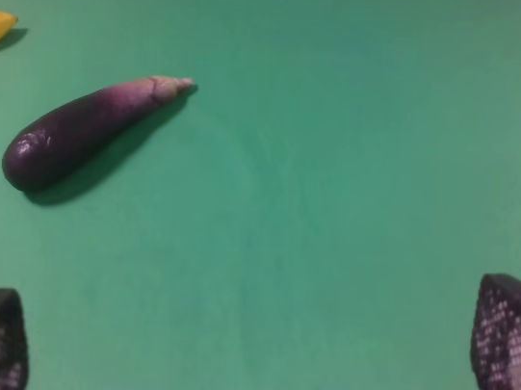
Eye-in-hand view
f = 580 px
[request] how much further does the gripper need to advance to be level with the eggplant @ (56, 143)
Use cm. Roughly is fine.
[reply] 31 centimeters.
[request] Determine whether the eggplant @ (56, 143) is positioned to the right of the gripper in the frame. Answer yes or no.
[reply] No.
